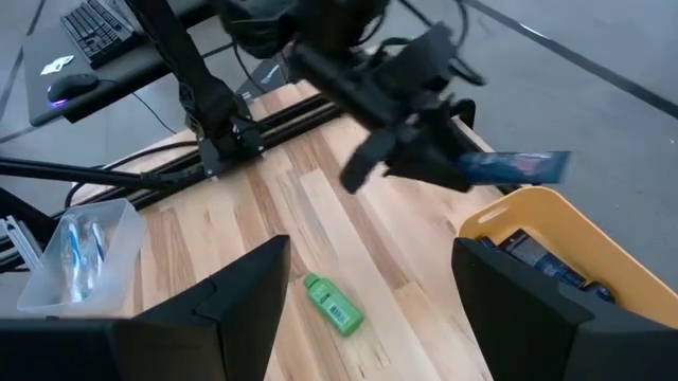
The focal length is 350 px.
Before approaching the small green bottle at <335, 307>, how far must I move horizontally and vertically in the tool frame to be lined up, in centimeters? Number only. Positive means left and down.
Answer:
(+1.7, +24.7)
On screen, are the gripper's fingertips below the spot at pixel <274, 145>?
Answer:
yes
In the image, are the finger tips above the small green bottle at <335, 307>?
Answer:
yes
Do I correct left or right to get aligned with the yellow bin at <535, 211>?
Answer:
right
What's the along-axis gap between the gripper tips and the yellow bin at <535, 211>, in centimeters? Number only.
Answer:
32.7
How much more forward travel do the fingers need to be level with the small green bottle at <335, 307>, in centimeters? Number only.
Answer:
27.7
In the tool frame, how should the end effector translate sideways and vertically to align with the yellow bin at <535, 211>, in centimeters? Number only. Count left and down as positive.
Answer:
(-25.1, +13.0)
